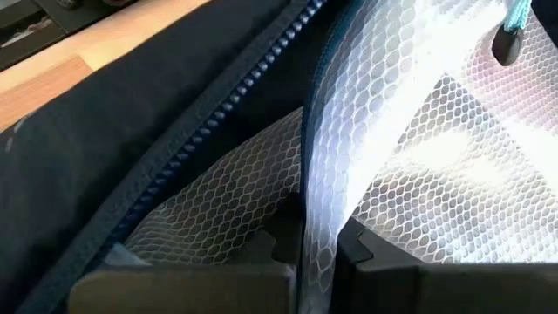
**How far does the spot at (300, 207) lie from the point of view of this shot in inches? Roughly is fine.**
4

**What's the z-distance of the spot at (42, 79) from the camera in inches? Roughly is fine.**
4

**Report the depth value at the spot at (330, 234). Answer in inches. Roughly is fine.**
3

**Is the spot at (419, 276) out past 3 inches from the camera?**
no

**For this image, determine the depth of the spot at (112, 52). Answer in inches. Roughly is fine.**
4

